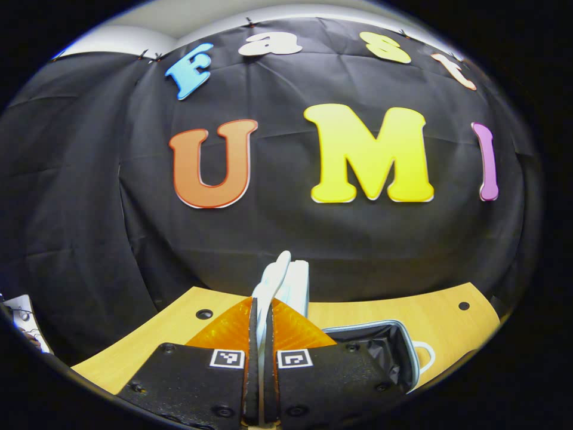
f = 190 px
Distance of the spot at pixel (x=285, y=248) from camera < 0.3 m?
No.
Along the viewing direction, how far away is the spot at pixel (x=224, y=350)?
0.061 m.
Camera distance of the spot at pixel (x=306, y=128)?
0.440 m.
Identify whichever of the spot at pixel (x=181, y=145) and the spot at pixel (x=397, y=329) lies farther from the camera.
The spot at pixel (x=181, y=145).
